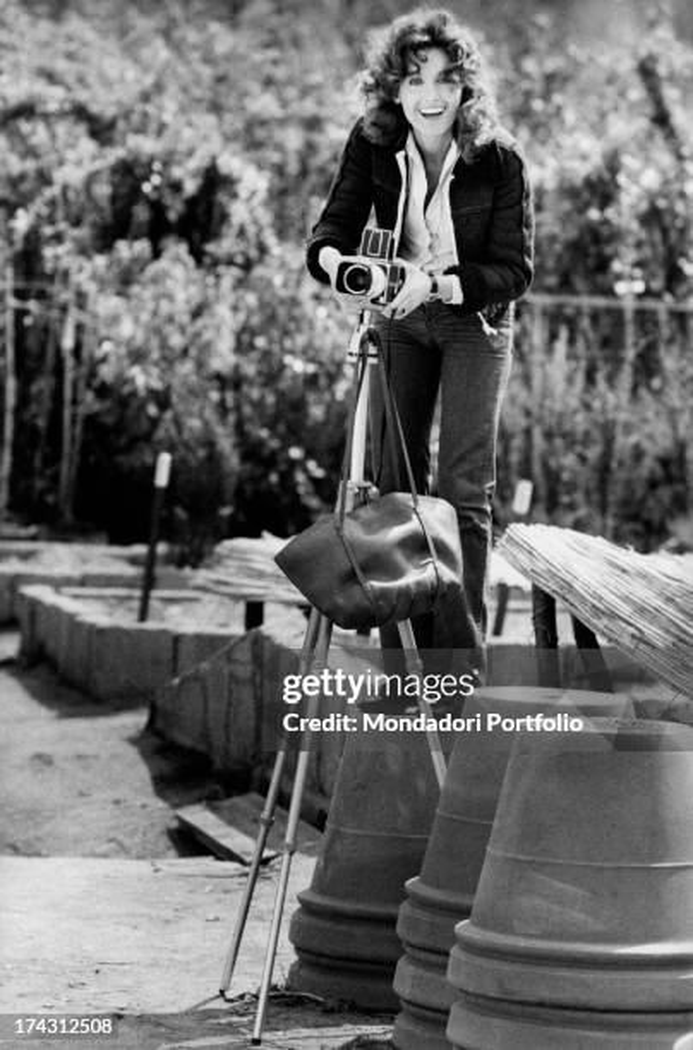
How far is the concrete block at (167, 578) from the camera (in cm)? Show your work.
Opposite edges: (144, 577), (189, 577)
True size ≈ 21.8 cm
Size in pixels = 189 − 144 = 45 px
Focal length ≈ 3240 px
Distance = focal length × true size ÷ size in pixels = 3240 × 21.8 ÷ 45 = 1569.6 cm
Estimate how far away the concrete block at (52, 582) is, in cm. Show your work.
Opposite edges: (6, 618), (80, 575)
True size ≈ 40.9 cm
Size in pixels = √((80 − 6)² + (618 − 575)²) = 86 px
Distance = focal length × true size ÷ size in pixels = 3240 × 40.9 ÷ 86 = 1540.9 cm
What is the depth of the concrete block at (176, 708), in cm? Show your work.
Opposite edges: (192, 672), (194, 752)
True size ≈ 27.7 cm
Size in pixels = √((194 − 192)² + (752 − 672)²) = 80 px
Distance = focal length × true size ÷ size in pixels = 3240 × 27.7 ÷ 80 = 1121.8 cm
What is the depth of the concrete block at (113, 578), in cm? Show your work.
Opposite edges: (80, 578), (141, 578)
True size ≈ 28.9 cm
Size in pixels = 141 − 80 = 61 px
Distance = focal length × true size ÷ size in pixels = 3240 × 28.9 ÷ 61 = 1535.0 cm
